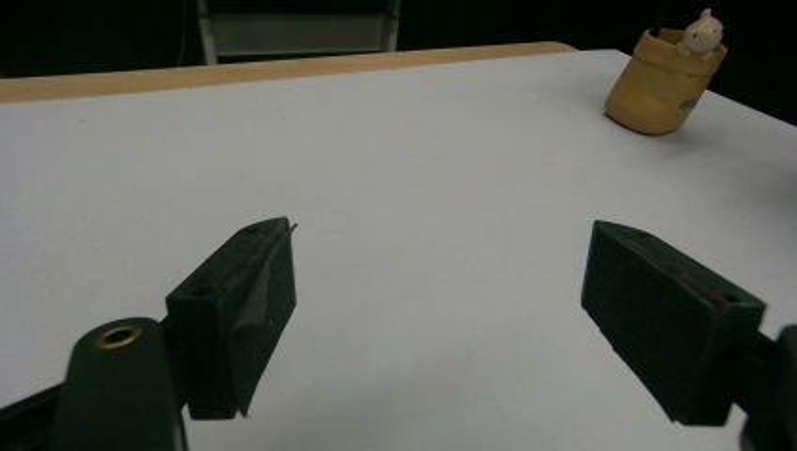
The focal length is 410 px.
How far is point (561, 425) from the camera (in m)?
0.168
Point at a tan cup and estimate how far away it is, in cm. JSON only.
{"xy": [666, 77], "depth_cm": 36.0}
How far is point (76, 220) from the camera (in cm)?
21.6
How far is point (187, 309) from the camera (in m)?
0.064
